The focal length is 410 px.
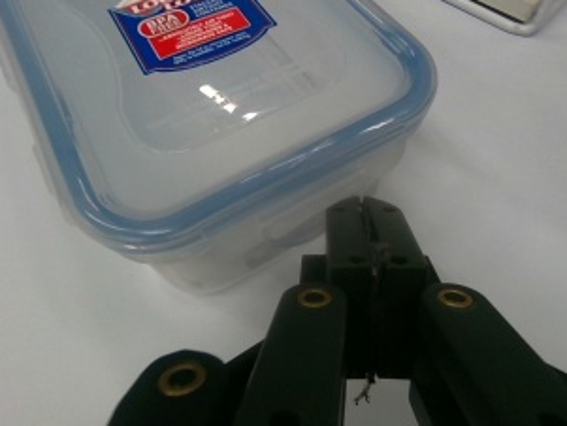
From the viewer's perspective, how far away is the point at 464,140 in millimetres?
149

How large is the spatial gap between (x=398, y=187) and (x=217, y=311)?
73 millimetres

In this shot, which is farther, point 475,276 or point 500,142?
point 500,142

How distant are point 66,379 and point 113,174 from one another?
0.07 m

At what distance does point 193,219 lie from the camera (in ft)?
0.29

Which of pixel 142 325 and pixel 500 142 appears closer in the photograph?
pixel 142 325

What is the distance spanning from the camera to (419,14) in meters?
0.19

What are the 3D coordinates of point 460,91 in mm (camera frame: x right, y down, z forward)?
(72, -50, 161)

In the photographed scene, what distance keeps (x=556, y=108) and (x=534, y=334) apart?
0.308 feet

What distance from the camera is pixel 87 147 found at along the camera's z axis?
9.5 centimetres

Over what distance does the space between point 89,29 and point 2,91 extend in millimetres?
89

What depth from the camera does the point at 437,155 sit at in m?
0.15

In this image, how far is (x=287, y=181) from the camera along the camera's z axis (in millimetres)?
84

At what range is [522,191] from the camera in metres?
0.14

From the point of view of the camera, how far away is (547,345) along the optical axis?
4.39 inches

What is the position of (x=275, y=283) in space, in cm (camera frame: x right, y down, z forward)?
(-0.2, 2.2, 12.8)

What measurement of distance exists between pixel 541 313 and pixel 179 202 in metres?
0.11

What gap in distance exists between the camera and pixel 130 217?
8.6 centimetres

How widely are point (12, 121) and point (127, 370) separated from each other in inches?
4.45

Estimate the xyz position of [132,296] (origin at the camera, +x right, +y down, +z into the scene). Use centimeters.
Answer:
(-4.6, 2.6, 13.0)
